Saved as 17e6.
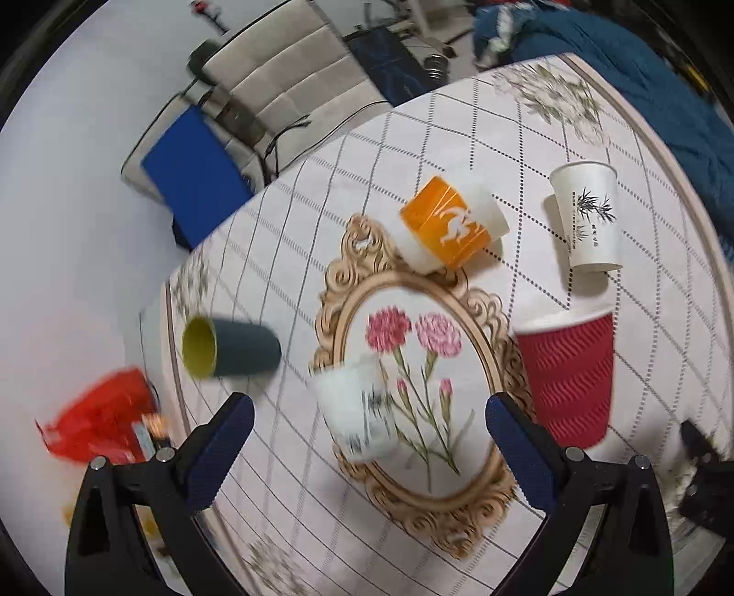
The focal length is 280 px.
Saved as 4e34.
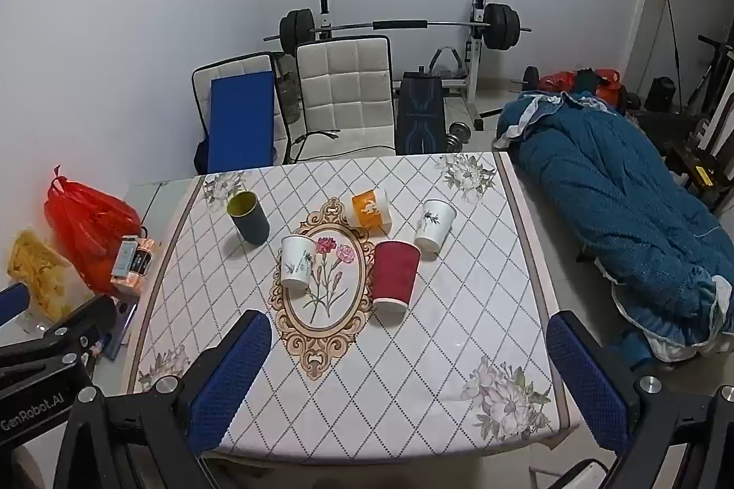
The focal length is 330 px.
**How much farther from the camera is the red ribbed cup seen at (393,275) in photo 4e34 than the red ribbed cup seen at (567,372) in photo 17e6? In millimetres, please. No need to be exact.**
410 millimeters

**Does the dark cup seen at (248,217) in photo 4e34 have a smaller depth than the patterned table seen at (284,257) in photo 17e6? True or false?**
false

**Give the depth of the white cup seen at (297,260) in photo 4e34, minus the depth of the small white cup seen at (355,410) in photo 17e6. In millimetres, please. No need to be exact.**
367 millimeters

